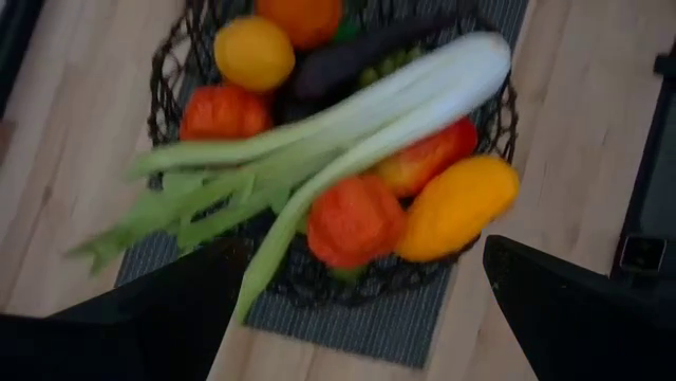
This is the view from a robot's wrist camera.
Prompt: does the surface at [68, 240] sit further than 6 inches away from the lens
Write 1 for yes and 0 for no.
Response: 1

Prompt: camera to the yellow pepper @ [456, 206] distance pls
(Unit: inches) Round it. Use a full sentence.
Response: The estimated depth of the yellow pepper @ [456, 206] from the camera is 10 inches.

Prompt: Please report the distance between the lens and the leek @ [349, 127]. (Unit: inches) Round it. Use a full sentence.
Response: The leek @ [349, 127] has a depth from the camera of 10 inches.

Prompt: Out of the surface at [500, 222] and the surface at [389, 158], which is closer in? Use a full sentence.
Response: Comparing the surface at [500, 222] with the surface at [389, 158], the nearer to the camera is the surface at [389, 158].

